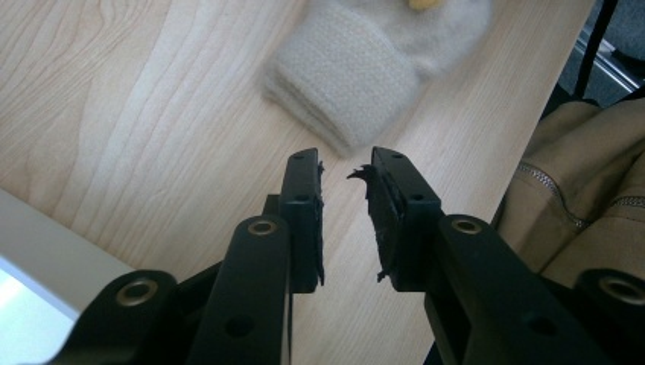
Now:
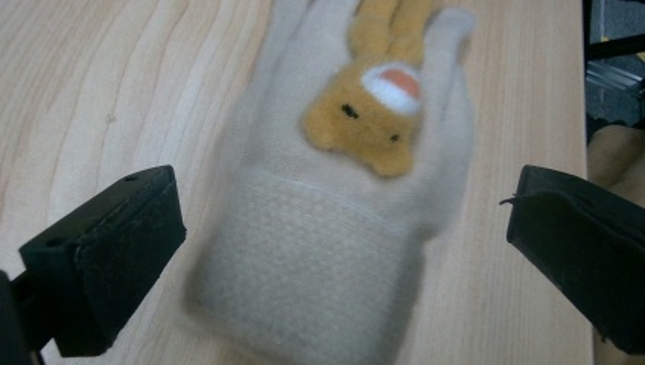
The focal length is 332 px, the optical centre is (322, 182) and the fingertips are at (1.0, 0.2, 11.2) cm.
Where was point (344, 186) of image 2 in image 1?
[377, 23]
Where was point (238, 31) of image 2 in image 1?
out of view
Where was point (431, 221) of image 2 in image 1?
[430, 66]
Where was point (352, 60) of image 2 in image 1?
out of view
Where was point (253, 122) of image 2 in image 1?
out of view
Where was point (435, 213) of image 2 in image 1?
[435, 62]
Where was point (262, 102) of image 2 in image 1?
out of view
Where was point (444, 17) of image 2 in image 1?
out of view
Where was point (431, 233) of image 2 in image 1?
[428, 76]
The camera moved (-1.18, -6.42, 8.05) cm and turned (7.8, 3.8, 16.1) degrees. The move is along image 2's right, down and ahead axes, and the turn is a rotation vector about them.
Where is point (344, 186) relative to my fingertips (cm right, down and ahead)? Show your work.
In image 1: (377, 23)
Lens distortion: small
Corrected for the turn = (377, 23) rotated by (-7.8, -3.8, -16.1) degrees = (315, 70)
Disparity in y = 70 − 186 = -116 px
Pixels from centre = 70 − 182 = -112 px
Depth = (focal length × move down − pixels from centre × move ahead) / disparity = (332 × (-6.42) − (-112) × 8.05) / (-116) = (-2131.44 − (-901.6)) / (-116) = -1229.84 / (-116) = 10.6 cm
Right of the camera = (x − centre x) × depth / focal length = (344 − 322) × 10.6 / 332 = 0.7 cm
Down from the camera = (y − centre y) × depth / focal length = (186 − 182) × 10.6 / 332 = 0.1 cm
Offset = (right, down, depth) − fingertips = (0.7, 0.1, 10.6) − (1.0, 0.2, 11.2) = (-0.3, -0.1, -0.6) cm
Between the fingers? yes
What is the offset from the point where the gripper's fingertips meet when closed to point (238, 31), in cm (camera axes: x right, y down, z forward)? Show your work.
In image 1: out of view, so can't triangulate
Estimated depth ≈ 16.8 cm
Right of the camera = (x − centre x) × depth / focal length = (238 − 322) × 16.8 / 332 = -4.3 cm
Down from the camera = (y − centre y) × depth / focal length = (31 − 182) × 16.8 / 332 = -7.6 cm
Offset = (right, down, depth) − fingertips = (-4.3, -7.6, 16.8) − (1.0, 0.2, 11.2) = (-5.3, -7.8, 5.6) cm
Between the fingers? no
